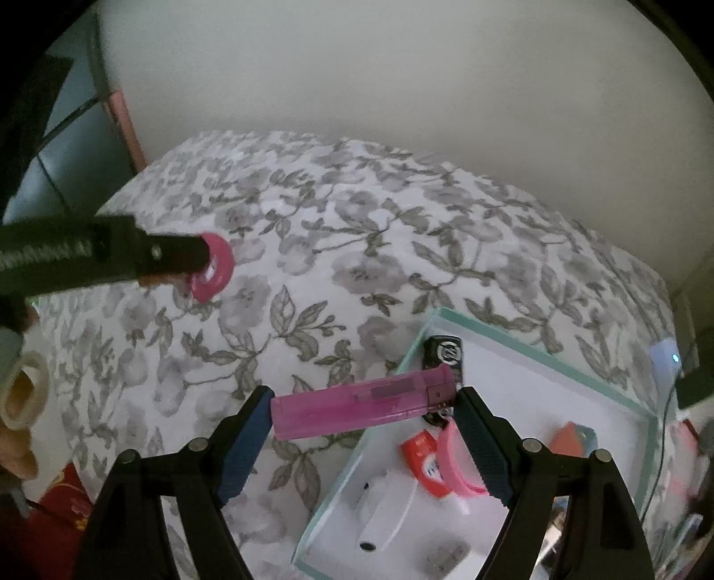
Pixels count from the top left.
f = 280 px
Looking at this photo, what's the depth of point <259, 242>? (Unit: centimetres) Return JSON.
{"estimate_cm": 30.6}
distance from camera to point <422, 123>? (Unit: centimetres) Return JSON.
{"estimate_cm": 38.8}
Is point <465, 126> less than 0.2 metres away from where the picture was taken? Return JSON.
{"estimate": false}
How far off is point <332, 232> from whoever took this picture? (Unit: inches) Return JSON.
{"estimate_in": 12.0}
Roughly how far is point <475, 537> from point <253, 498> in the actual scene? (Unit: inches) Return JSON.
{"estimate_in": 6.8}
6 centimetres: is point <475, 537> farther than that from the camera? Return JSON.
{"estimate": true}
